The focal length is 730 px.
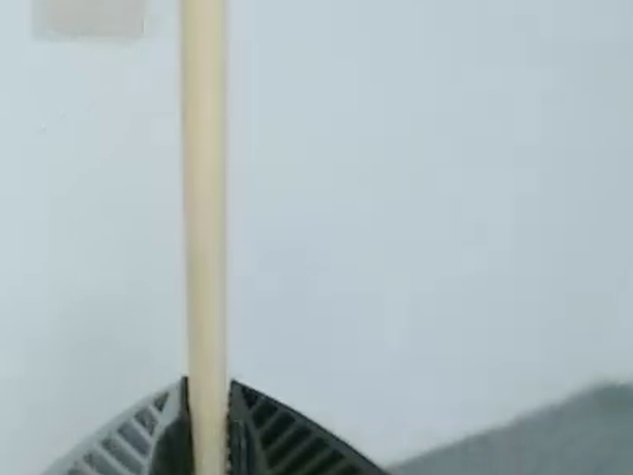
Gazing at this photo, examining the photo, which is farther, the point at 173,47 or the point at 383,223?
the point at 383,223

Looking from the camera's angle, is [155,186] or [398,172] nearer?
[155,186]

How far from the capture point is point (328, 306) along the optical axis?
49.4 centimetres

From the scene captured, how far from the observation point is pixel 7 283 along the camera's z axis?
14.44 inches

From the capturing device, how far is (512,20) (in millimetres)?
490

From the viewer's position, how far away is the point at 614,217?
631 mm

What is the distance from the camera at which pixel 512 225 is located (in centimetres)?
56.4

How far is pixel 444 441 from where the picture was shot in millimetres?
619

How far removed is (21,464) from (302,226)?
22.0 centimetres

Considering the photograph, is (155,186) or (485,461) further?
(485,461)

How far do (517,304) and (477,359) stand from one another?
0.179 ft

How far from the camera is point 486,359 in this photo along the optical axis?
0.607m

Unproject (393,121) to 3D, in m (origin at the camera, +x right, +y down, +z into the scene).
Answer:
(0.048, -0.073, 0.470)

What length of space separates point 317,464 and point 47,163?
0.298 meters

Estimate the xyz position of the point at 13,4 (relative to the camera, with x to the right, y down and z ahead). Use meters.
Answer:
(-0.137, -0.106, 0.328)

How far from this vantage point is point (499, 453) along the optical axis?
0.619 m

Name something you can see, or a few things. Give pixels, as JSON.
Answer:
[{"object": "chopstick", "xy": [204, 128]}]

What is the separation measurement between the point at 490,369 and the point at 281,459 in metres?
0.537
